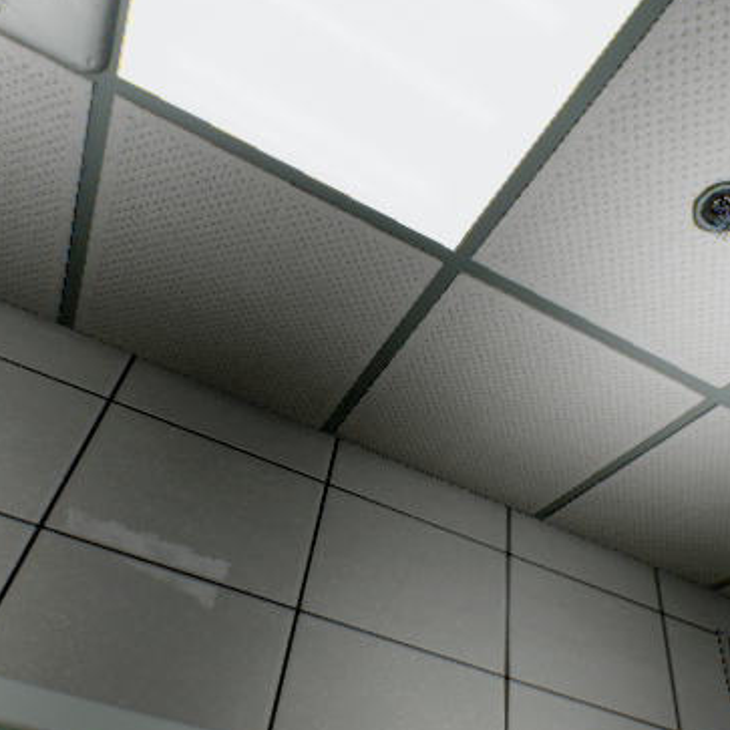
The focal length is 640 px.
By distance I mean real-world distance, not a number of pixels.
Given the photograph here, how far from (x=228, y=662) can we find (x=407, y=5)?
1786 millimetres

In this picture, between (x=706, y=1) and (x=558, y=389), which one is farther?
(x=558, y=389)

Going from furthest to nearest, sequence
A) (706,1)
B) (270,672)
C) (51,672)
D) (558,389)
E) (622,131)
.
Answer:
1. (558,389)
2. (270,672)
3. (51,672)
4. (622,131)
5. (706,1)

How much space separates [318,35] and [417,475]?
1.68 m

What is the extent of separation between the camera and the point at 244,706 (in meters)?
1.84

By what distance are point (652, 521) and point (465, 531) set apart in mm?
802

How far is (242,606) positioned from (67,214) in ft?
4.24

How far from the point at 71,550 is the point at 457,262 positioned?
4.59 feet

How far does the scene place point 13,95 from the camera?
5.57ft

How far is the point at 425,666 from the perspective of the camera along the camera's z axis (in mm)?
2140

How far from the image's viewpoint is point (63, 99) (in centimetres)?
168

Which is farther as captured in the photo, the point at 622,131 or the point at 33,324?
the point at 33,324

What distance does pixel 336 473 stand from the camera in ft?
8.04

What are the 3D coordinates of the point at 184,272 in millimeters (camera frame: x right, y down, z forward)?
(-556, -282, 2037)

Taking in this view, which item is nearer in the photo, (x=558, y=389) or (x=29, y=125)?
(x=29, y=125)

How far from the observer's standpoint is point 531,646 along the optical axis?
2.36 m

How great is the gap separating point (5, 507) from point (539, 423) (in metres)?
1.73

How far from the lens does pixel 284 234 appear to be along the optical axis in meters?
1.87

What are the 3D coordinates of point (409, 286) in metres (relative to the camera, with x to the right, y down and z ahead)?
(0.14, -0.23, 1.93)

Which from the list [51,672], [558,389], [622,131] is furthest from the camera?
[558,389]

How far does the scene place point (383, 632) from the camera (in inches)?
84.6

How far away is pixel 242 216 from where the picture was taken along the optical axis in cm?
185

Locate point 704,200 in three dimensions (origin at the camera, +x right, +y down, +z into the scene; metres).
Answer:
(0.84, -0.40, 1.57)
